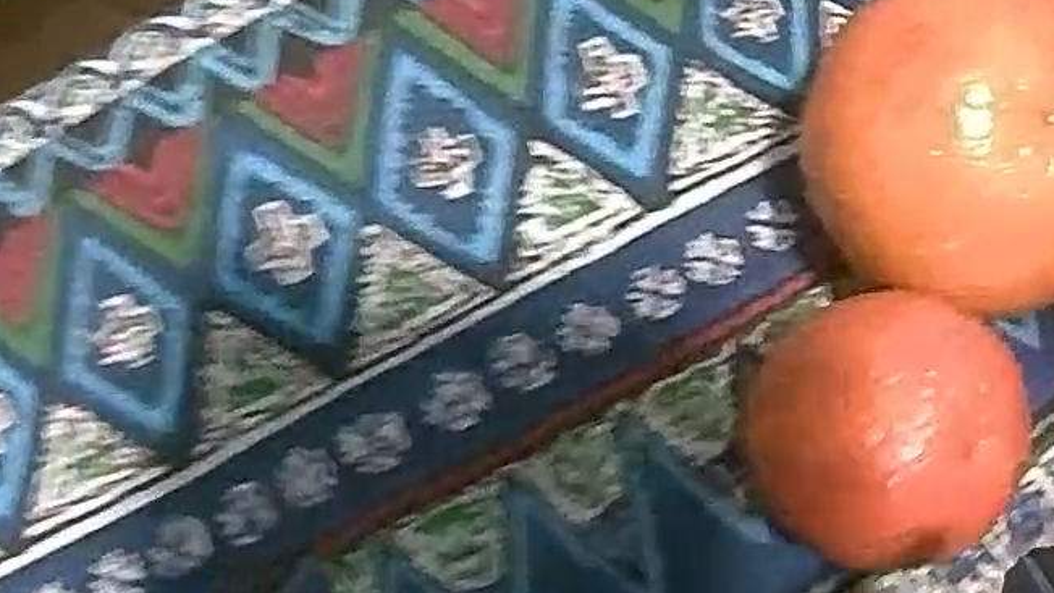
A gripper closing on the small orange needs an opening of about 4.7 cm.
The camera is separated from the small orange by 14.3 cm.
